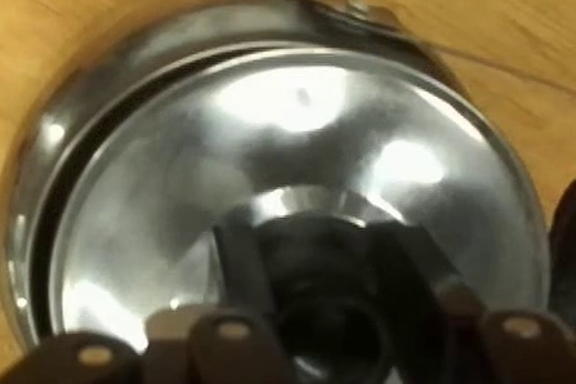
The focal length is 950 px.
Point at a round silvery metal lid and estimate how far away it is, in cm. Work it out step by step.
Position in the image: (299, 130)
Edges: (61, 213), (522, 166)
Span in pixels = sqrt((522 - 61)^2 + (213 - 166)^2) = 463 px
Real span ≈ 8.7 cm
Depth = focal length * real span / span in pixels = 950 * 8.7 / 463 = 17.9 cm
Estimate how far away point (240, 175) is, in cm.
17.2
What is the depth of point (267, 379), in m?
0.112
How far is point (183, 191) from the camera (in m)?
0.173
